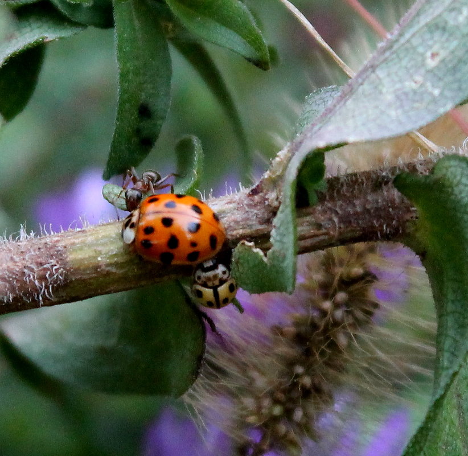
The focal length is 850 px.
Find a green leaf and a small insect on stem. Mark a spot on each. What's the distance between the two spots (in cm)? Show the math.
Green leaf: pixel (217, 91), depth ≈ 6.1 cm
Small insect on stem: pixel (143, 185), depth ≈ 5.1 cm
Offset in the image plane ≈ 0.8 cm
Depth offset = 6.1 − 5.1 = 1.0 cm
Straight-line distance = √(offset in the image plane² + depth offset²) = √(0.8² + 1.0²) = 1.3 cm
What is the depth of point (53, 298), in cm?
4.3
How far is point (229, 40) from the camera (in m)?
0.05
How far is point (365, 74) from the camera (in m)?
0.04
